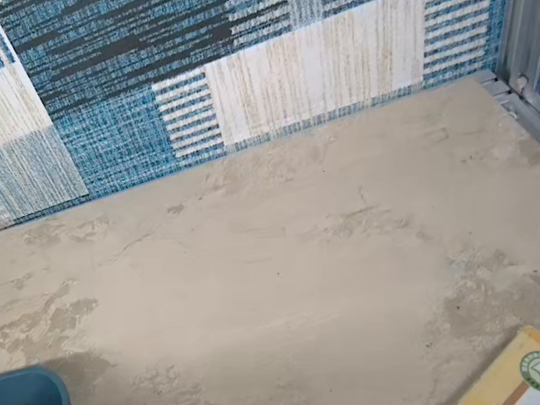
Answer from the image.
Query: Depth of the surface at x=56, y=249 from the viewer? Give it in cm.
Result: Somewhere near 57.1 cm.
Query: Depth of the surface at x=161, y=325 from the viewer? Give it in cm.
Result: Somewhere near 44.9 cm.
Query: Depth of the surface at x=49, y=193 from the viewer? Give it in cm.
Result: Somewhere near 64.6 cm.
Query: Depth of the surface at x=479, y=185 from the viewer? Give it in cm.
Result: Somewhere near 51.4 cm.
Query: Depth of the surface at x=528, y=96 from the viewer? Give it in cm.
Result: Somewhere near 65.7 cm.
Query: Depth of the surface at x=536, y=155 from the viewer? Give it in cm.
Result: Somewhere near 52.9 cm.
